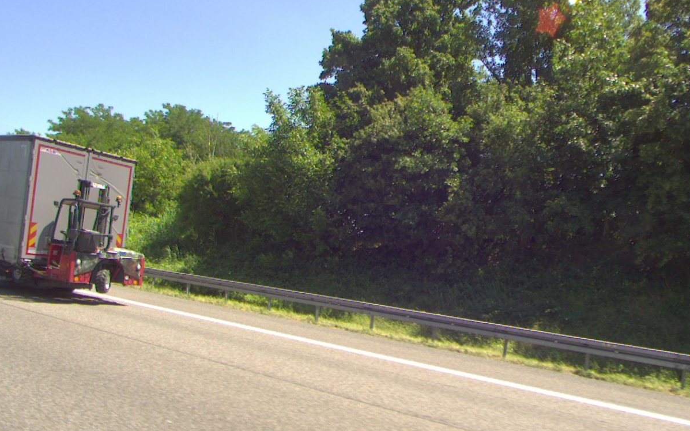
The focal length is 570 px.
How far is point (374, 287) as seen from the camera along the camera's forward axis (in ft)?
68.6

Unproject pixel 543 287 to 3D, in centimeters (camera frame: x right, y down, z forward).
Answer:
(671, 231, 1846)

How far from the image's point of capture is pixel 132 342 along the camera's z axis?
9.28 m

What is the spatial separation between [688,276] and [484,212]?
6.83 meters

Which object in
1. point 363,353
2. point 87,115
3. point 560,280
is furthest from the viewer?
point 87,115

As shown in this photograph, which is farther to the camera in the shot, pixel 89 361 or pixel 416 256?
pixel 416 256

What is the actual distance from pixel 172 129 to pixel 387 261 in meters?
41.8

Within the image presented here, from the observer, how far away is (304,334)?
1324cm

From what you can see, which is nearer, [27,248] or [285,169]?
[27,248]

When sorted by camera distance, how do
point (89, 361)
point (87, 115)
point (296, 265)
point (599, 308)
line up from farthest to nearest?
point (87, 115) > point (296, 265) > point (599, 308) > point (89, 361)

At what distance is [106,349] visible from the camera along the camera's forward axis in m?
8.49

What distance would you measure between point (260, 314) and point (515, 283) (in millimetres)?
8613

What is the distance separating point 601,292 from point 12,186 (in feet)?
53.2

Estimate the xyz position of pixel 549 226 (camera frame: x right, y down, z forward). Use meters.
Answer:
(6.43, 0.32, 17.39)

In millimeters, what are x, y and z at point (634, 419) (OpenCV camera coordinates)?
(4102, 2758, 7459)

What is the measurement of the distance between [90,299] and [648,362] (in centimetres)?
1364

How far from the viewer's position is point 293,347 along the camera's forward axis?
1083 centimetres

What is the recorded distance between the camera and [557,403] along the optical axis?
8123 millimetres

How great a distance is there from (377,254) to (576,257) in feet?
25.2

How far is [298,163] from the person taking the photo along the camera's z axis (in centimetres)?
2250

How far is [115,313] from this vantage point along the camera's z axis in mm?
12974

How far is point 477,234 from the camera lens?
20660 millimetres
